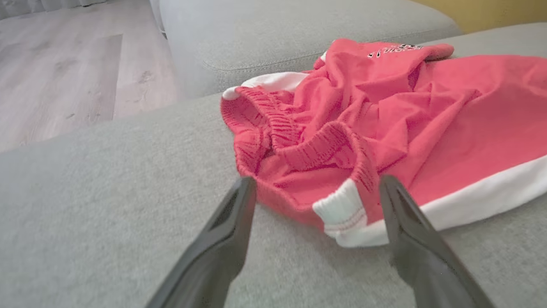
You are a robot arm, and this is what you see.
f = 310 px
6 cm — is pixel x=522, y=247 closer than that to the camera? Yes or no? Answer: No
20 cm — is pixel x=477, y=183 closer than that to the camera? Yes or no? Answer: Yes
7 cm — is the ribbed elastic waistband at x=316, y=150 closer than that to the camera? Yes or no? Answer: No
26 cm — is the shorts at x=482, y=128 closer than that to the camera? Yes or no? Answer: Yes
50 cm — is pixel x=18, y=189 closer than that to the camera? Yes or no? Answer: Yes
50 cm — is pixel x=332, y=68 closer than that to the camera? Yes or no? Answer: Yes
